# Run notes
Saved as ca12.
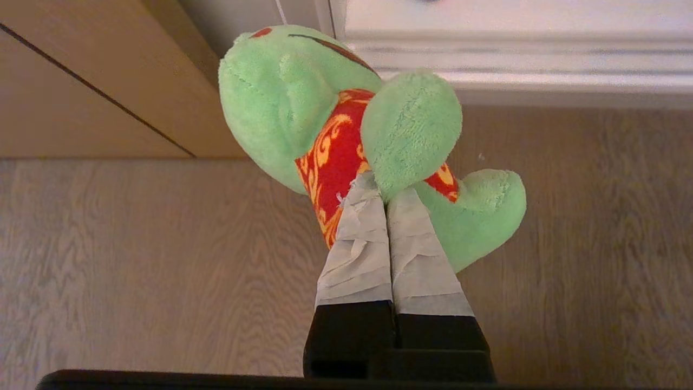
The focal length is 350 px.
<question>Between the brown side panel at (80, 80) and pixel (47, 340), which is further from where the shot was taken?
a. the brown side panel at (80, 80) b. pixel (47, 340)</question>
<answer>b. pixel (47, 340)</answer>
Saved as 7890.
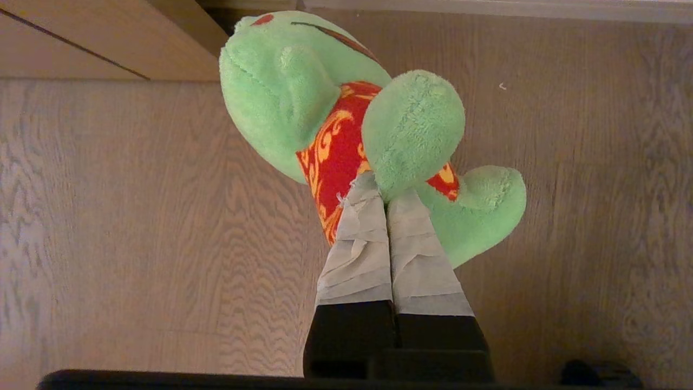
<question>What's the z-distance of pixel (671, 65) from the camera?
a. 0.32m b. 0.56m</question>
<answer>b. 0.56m</answer>
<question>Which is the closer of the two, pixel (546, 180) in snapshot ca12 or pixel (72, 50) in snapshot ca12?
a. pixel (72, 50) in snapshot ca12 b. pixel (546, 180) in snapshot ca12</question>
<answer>a. pixel (72, 50) in snapshot ca12</answer>
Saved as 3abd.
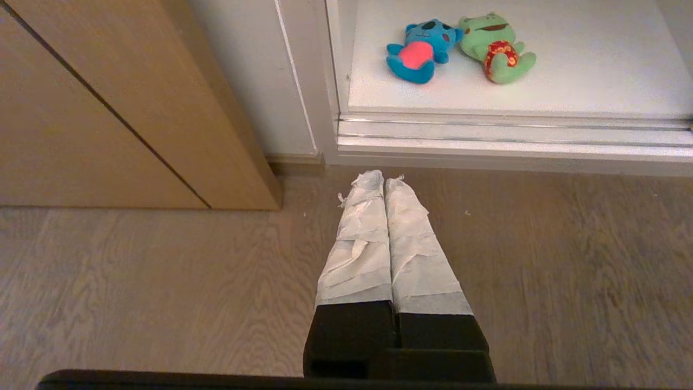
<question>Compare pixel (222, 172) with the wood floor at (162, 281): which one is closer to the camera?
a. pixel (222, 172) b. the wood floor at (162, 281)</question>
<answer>a. pixel (222, 172)</answer>
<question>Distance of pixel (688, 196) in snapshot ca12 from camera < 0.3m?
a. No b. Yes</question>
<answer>a. No</answer>
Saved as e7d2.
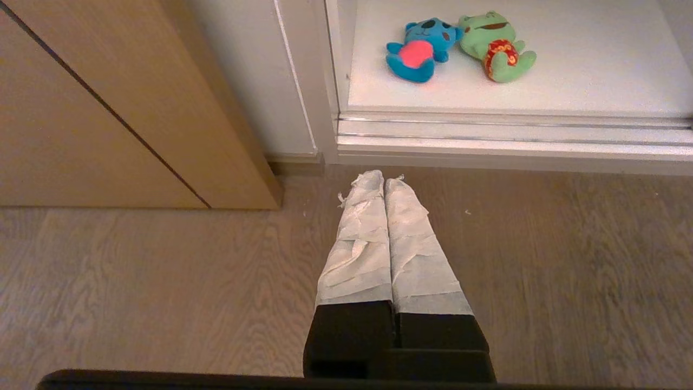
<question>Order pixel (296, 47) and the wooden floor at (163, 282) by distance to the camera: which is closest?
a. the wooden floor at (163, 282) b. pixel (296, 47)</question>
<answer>b. pixel (296, 47)</answer>
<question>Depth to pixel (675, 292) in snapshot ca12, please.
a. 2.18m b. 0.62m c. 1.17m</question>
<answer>b. 0.62m</answer>
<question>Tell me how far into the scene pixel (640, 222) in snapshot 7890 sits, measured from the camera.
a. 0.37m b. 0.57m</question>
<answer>b. 0.57m</answer>
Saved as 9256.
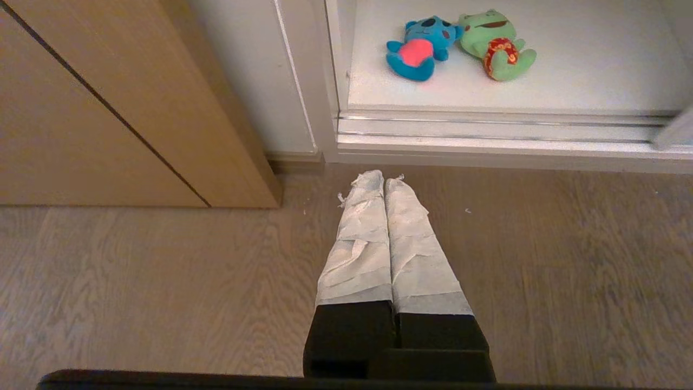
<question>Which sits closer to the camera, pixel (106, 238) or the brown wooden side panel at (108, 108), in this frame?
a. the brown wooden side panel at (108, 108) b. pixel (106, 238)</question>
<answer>a. the brown wooden side panel at (108, 108)</answer>
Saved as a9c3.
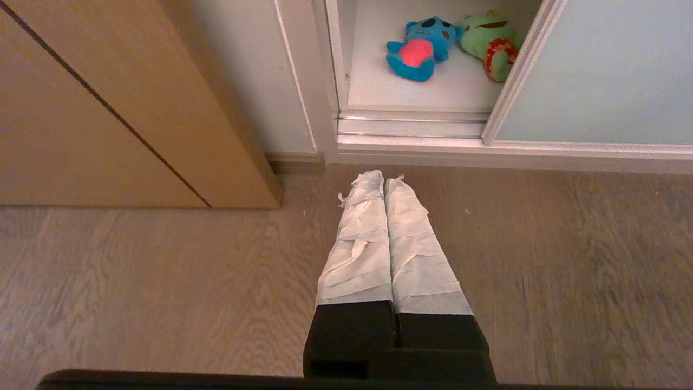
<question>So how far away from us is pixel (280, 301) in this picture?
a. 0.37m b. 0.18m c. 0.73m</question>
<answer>c. 0.73m</answer>
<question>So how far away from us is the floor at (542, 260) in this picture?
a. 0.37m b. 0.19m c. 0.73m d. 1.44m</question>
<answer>c. 0.73m</answer>
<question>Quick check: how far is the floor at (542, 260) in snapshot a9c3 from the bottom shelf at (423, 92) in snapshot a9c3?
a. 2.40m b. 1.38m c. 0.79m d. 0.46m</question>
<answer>d. 0.46m</answer>
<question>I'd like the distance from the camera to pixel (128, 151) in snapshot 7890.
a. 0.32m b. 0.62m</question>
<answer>b. 0.62m</answer>
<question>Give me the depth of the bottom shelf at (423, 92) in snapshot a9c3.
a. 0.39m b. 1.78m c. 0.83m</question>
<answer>c. 0.83m</answer>
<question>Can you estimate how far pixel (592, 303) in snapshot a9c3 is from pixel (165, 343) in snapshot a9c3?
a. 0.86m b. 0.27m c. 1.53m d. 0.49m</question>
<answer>a. 0.86m</answer>
